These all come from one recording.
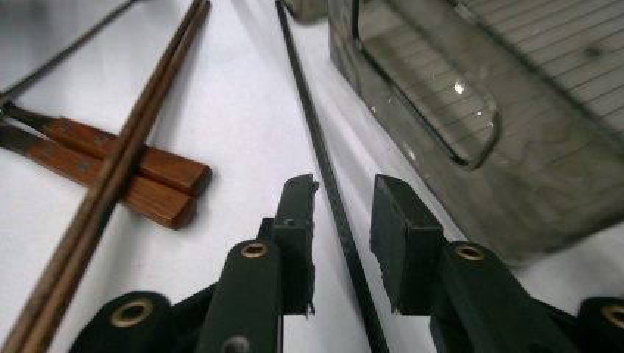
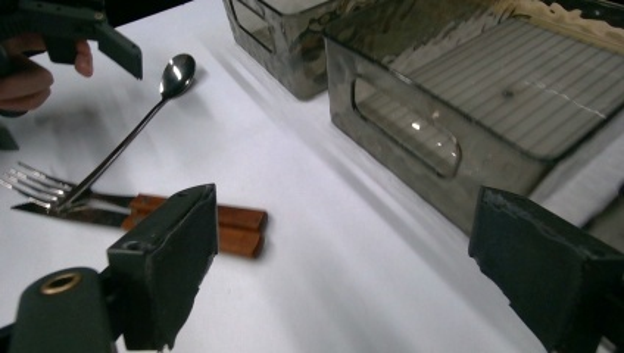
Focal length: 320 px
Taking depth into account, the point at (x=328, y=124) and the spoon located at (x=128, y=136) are 17.6 cm apart.
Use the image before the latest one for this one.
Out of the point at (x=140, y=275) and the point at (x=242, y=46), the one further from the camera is the point at (x=242, y=46).
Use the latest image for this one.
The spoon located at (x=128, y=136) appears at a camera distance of 28.0 cm.
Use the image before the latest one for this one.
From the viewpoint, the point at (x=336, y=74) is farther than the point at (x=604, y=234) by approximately 5.8 cm.
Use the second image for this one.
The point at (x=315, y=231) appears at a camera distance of 20.2 cm.
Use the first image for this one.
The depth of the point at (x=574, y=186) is 7.6 cm.
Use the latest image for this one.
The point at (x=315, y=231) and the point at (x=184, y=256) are 13.3 cm apart.
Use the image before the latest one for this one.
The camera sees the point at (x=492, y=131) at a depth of 9.4 cm.
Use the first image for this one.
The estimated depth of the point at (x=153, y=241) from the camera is 14.3 cm.
